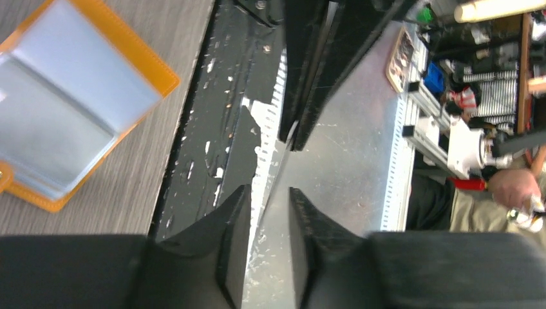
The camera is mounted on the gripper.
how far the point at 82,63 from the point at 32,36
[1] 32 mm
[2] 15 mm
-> [1]
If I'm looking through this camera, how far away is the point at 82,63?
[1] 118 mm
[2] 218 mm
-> [2]
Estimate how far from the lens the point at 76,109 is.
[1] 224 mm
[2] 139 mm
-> [1]
